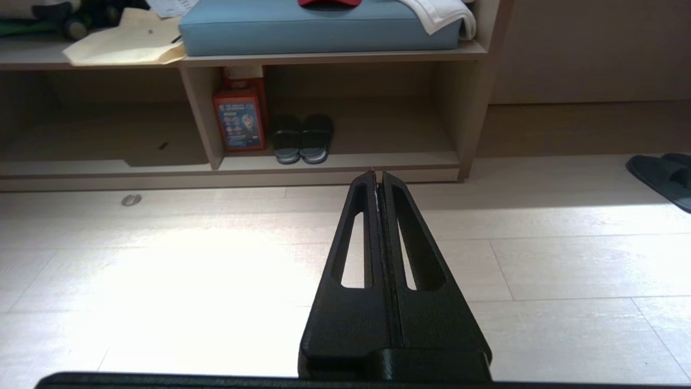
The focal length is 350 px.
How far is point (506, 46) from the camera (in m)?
1.387
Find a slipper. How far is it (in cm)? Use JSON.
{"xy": [317, 127], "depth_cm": 124.8}
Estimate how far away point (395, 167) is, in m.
1.125
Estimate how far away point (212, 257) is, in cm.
95.4
